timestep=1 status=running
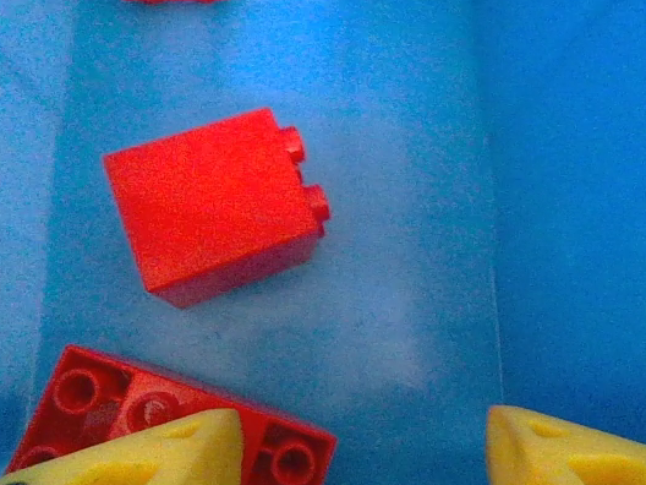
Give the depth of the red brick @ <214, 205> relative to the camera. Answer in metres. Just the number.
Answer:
0.107
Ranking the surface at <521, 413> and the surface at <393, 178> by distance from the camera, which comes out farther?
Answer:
surface at <393, 178>
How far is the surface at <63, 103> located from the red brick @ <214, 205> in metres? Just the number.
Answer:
0.069
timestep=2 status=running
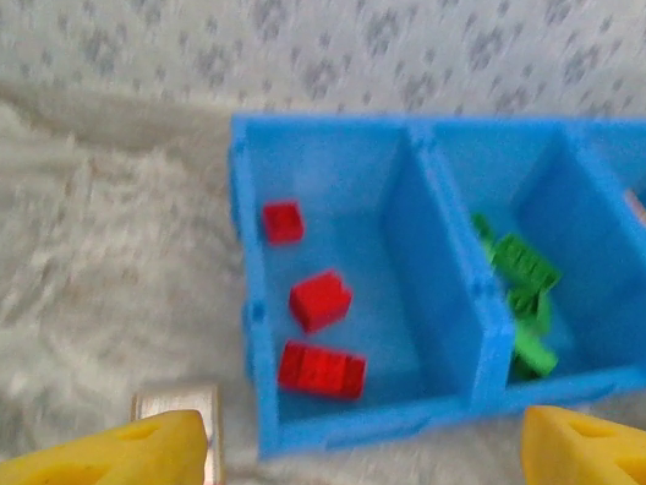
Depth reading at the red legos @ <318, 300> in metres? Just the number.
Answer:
0.380
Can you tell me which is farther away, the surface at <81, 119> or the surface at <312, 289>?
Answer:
surface at <81, 119>
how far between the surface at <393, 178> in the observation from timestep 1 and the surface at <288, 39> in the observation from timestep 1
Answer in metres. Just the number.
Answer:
0.055
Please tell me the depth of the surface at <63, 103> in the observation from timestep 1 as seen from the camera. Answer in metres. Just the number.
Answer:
0.142
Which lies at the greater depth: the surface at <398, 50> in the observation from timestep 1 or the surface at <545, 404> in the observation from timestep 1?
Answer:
surface at <398, 50> in the observation from timestep 1
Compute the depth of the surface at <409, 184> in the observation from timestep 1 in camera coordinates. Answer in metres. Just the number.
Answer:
0.145
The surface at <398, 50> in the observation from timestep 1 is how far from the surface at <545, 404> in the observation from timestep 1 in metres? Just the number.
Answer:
0.114
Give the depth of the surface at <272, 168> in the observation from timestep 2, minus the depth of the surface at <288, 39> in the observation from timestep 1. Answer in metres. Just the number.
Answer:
0.264
